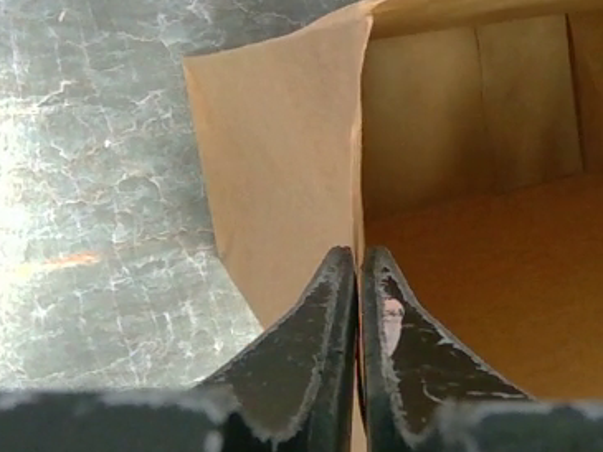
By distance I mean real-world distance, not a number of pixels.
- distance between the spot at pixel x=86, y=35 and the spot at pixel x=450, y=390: 36.2 cm
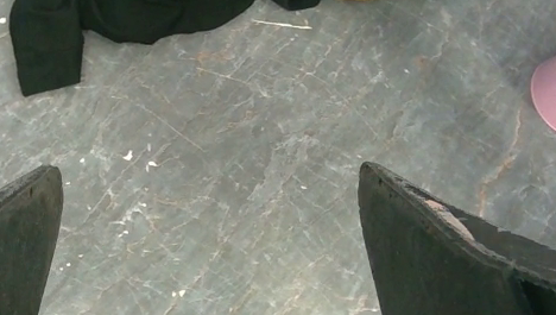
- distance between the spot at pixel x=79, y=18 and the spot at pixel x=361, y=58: 31.9 cm
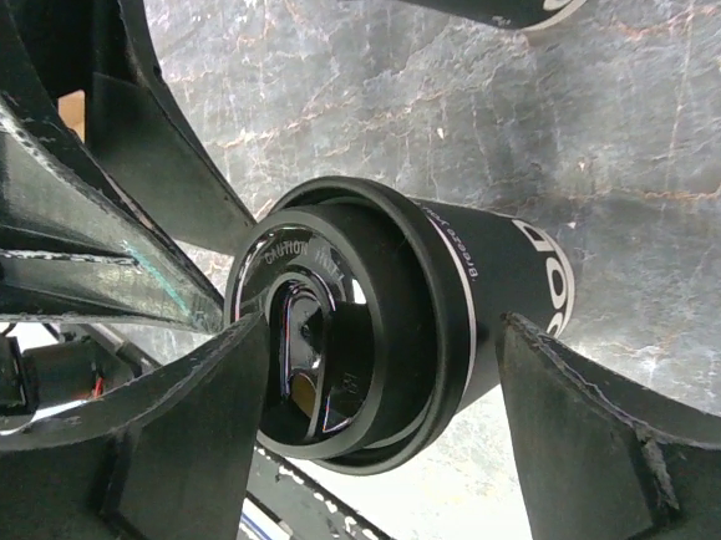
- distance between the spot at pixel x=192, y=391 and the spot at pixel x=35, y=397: 51.9 cm
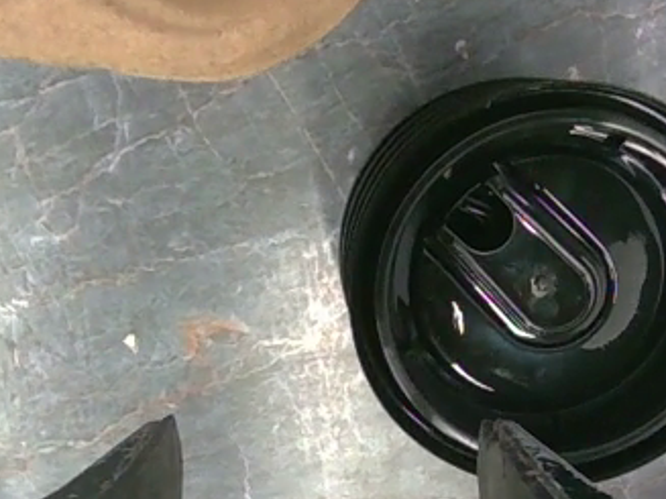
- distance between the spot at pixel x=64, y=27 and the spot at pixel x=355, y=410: 15.4 cm
